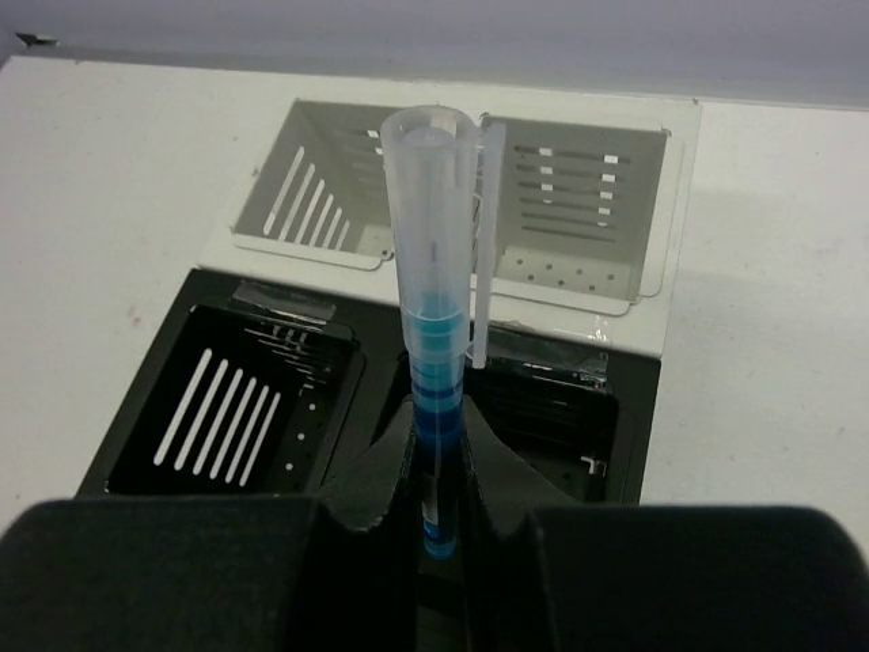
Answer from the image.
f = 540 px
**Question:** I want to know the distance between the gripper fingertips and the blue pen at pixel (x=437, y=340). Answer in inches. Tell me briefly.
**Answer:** Close to 2 inches.

